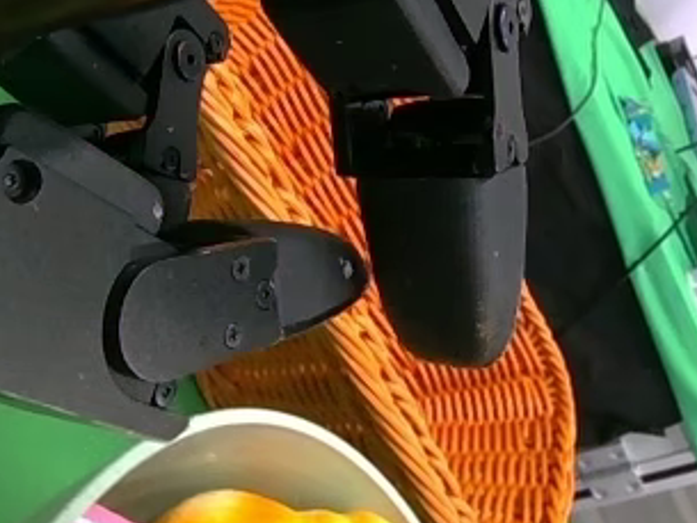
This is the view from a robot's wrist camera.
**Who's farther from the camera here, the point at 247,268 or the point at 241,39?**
The point at 241,39

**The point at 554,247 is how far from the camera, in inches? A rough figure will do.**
38 in

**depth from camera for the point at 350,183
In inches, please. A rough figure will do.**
19 in

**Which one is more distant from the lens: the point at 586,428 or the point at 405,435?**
The point at 586,428

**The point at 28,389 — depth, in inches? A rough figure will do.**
4 in

